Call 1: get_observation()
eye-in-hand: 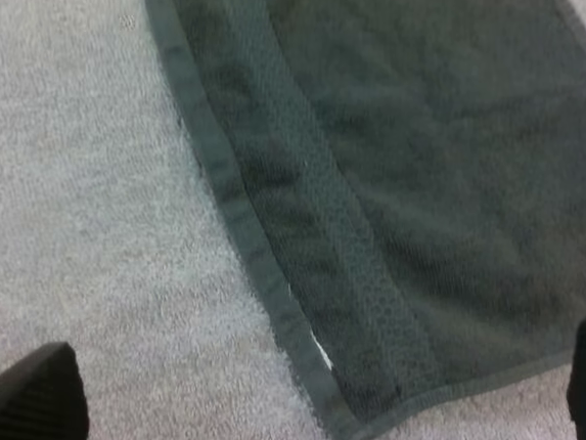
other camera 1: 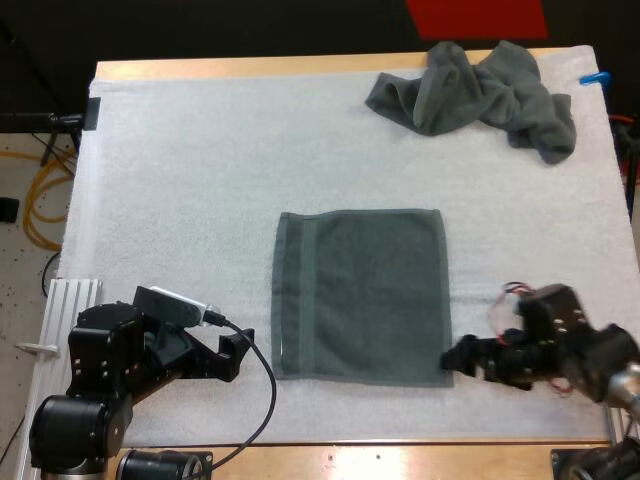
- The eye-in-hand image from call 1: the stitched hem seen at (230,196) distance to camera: 30.1 cm.
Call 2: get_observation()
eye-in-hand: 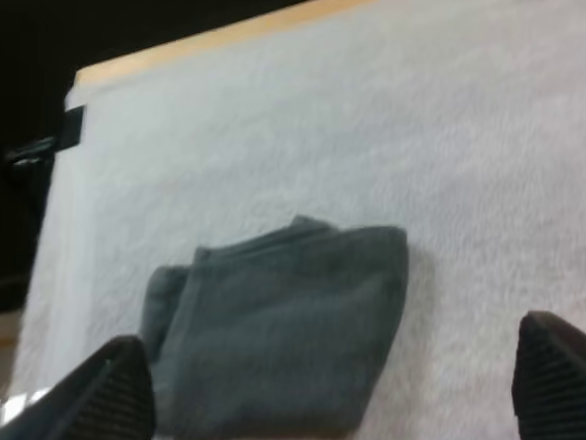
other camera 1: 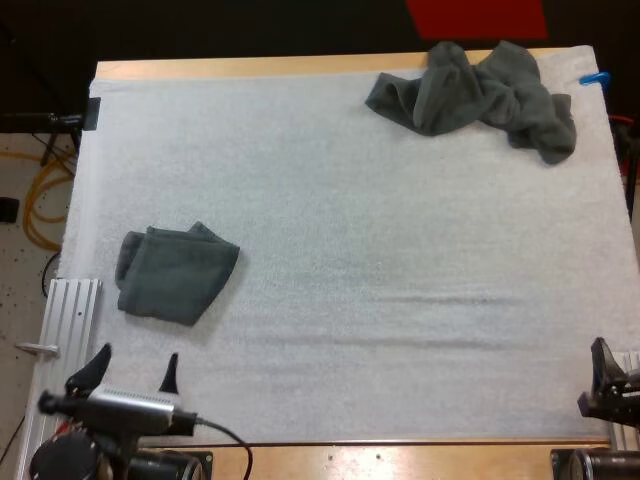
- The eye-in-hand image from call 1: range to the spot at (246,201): 30.2 cm.
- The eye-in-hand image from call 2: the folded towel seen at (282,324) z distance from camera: 41.3 cm.
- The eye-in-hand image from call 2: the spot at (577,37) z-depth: 53.6 cm.
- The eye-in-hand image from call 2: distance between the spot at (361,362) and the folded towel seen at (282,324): 6.2 cm.
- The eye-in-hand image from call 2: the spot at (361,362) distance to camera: 37.8 cm.
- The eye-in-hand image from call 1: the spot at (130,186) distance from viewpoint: 29.2 cm.
